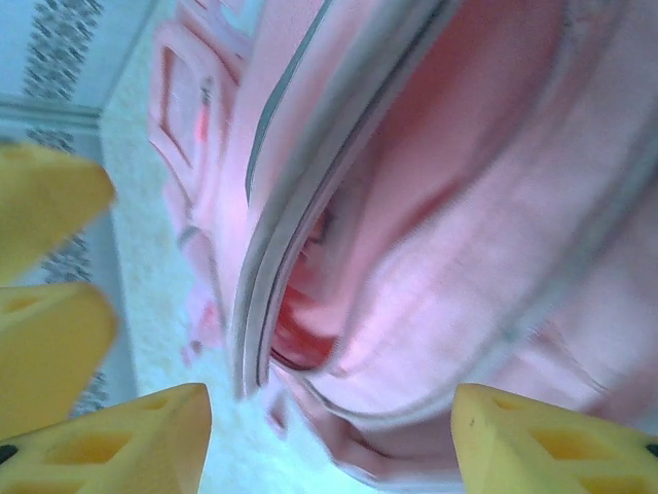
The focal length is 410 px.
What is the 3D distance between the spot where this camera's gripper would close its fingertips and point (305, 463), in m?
0.277

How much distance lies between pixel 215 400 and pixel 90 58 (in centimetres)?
55.5

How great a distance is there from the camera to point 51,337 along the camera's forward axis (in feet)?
0.256

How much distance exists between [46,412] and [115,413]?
17mm

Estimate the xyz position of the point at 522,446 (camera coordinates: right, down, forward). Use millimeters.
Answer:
(31, 31, 64)

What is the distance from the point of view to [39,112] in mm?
708

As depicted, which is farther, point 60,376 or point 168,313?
point 168,313

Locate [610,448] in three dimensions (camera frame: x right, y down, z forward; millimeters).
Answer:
(45, 32, 64)

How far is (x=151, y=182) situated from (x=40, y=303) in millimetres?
513

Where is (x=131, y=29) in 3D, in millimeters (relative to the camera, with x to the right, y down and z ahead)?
(-278, -312, 562)

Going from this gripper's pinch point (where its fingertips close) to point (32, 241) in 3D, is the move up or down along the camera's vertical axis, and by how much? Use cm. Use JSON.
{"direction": "up", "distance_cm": 3.9}

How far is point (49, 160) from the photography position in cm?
14.1

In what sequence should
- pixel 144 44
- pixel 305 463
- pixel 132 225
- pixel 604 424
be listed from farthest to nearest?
pixel 132 225
pixel 144 44
pixel 305 463
pixel 604 424

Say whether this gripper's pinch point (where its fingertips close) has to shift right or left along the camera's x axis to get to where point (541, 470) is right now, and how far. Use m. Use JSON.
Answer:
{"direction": "right", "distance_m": 0.030}

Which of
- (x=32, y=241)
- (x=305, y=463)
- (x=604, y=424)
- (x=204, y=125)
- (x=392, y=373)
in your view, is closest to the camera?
(x=604, y=424)

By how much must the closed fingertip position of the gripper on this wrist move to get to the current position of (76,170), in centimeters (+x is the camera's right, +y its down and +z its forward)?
(-9.2, -6.5, 5.1)

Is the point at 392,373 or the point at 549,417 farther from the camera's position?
the point at 392,373

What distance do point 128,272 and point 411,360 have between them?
60.6 cm

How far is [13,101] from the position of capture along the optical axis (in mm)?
686

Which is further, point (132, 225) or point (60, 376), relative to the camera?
point (132, 225)

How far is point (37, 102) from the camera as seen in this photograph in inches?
27.74

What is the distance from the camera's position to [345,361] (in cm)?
19.7

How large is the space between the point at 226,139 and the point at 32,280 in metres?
0.619

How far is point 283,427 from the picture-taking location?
352 mm

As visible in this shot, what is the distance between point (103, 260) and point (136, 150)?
0.844ft

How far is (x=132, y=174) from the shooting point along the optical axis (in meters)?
0.603

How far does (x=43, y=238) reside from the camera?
0.149 metres
